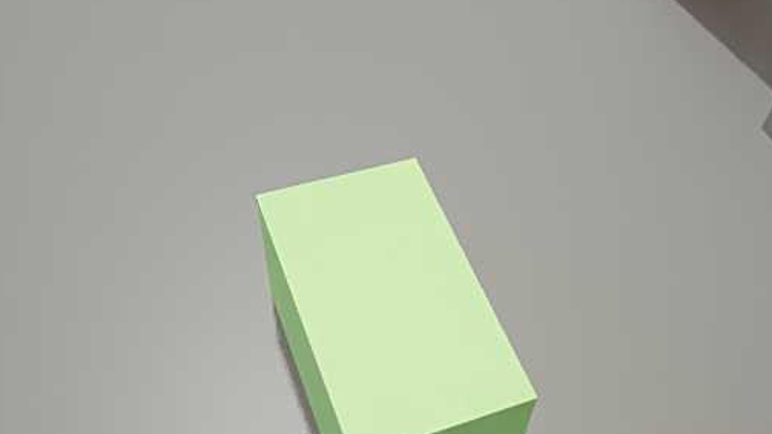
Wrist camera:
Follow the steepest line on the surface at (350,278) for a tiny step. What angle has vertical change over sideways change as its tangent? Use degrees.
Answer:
About 0 deg.
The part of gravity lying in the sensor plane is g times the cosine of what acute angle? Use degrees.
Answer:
About 50 deg.
